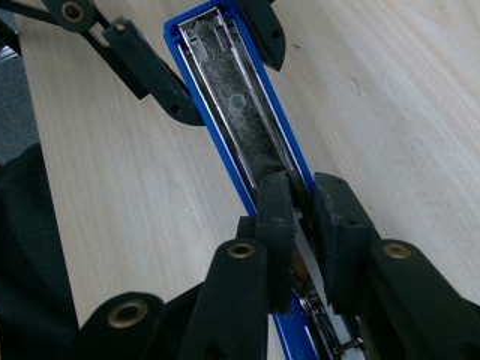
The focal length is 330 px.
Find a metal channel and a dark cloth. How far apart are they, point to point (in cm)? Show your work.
Metal channel: at (216, 56), depth ≈ 9.0 cm
Dark cloth: at (15, 251), depth ≈ 20.1 cm
Gap across the image ≈ 16.4 cm
Depth gap = 20.1 − 9.0 = 11.1 cm
Total distance = √(gap across the image² + depth gap²) = √(16.4² + 11.1²) = 19.8 cm
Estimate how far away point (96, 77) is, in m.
0.202
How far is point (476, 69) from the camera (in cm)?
16.7
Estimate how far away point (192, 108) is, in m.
0.097
